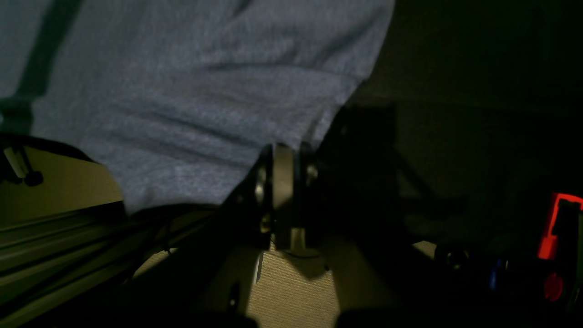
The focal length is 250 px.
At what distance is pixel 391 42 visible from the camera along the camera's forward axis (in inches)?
8.65

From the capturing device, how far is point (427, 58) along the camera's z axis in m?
0.22

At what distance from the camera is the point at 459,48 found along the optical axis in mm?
215

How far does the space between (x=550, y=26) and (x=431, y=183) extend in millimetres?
166

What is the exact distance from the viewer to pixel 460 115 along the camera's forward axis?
0.716ft

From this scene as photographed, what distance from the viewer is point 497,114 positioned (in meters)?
0.21

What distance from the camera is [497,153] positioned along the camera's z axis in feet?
0.71

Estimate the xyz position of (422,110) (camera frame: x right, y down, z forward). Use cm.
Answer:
(11.6, -4.8, 22.1)

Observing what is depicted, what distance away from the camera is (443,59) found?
21.7cm

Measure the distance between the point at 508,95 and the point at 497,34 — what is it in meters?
0.05

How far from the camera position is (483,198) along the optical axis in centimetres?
22.1

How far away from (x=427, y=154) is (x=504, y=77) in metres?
0.09

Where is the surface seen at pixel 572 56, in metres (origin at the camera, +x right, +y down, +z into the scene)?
(0.239, -0.092, 0.207)

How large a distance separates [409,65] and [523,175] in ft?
0.46

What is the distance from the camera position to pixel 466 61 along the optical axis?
0.706 feet

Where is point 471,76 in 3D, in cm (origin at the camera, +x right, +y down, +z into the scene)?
(15.6, -7.6, 21.6)
